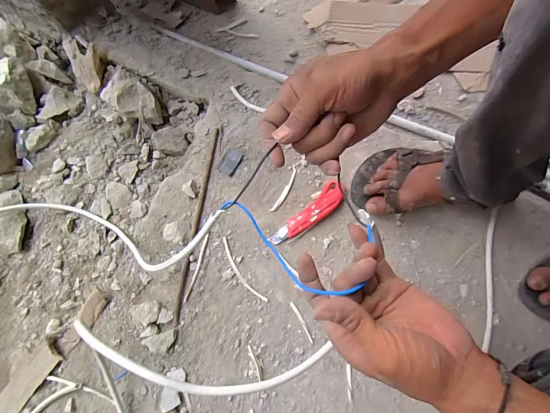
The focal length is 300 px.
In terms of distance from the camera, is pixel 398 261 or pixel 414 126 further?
pixel 414 126

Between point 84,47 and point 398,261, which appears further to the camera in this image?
point 84,47

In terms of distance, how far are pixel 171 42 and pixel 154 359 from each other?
616 mm

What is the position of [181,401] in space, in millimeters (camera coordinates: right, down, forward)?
(-148, 309, 480)

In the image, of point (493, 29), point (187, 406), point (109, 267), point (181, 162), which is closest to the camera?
point (493, 29)

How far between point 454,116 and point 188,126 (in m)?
0.556

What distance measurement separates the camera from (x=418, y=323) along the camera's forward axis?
0.250m

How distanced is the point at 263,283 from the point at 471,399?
1.137 feet

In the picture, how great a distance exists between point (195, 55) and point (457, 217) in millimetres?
605

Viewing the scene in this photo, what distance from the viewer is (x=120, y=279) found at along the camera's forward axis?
52.4cm

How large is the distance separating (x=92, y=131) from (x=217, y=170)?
28.1 cm

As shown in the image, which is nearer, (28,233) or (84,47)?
(28,233)

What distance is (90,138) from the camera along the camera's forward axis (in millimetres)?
613

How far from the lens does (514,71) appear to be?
210mm

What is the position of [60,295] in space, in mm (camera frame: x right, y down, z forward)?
(-370, 153, 522)

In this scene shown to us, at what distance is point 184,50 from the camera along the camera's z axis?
63.4 cm

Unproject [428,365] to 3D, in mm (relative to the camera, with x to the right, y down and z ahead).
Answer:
(109, 113, 216)

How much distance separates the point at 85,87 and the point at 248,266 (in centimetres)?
50.0

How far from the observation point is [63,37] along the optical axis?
0.618m

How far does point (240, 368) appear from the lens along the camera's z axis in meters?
0.490

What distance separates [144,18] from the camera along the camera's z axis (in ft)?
2.369

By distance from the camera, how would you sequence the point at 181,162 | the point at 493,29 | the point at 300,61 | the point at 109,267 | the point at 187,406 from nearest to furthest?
the point at 493,29 < the point at 187,406 < the point at 109,267 < the point at 181,162 < the point at 300,61

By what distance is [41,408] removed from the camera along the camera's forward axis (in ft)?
1.595
